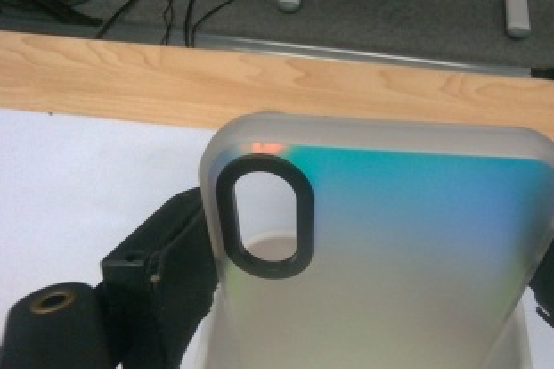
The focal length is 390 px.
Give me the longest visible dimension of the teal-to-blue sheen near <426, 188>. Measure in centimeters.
approx. 4.4 cm

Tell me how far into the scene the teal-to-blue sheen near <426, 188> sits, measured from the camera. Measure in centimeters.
approx. 6.9 cm

